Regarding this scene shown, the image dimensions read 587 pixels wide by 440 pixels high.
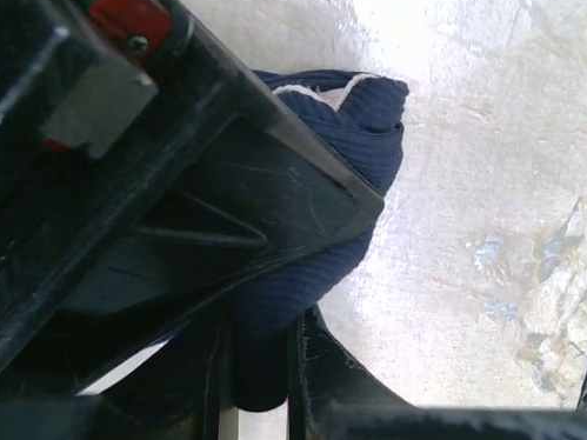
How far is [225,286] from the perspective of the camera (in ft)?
0.338

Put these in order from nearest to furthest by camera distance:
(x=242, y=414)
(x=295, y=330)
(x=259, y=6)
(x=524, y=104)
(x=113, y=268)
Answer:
(x=113, y=268), (x=295, y=330), (x=259, y=6), (x=524, y=104), (x=242, y=414)

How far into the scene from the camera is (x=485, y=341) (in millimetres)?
180

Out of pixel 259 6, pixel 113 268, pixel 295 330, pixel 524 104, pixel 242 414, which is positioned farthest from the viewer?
pixel 242 414

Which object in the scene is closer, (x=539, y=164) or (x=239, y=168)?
(x=239, y=168)

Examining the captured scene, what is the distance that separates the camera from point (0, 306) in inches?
2.34

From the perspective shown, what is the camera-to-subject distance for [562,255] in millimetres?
173

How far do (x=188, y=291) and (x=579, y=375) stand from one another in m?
0.165

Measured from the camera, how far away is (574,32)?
147mm

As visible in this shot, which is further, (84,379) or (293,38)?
(293,38)

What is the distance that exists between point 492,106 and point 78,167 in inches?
5.06

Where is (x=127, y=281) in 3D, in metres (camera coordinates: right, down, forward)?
(-0.028, 0.011, 0.087)

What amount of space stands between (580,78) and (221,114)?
137mm

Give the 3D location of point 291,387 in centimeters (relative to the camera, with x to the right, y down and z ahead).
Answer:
(0.0, 2.6, 8.1)

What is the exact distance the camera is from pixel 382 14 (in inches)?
5.40

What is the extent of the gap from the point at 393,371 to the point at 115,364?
4.39 inches

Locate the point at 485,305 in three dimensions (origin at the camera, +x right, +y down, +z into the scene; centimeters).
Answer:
(6.6, 2.9, 17.5)

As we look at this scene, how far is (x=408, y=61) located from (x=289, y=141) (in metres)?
0.074

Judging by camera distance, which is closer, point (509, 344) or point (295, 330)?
point (295, 330)

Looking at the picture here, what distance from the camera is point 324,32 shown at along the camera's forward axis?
0.447 ft

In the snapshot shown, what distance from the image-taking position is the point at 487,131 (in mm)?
153

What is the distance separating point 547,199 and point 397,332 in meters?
0.066

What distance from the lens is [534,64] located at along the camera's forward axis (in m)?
0.148
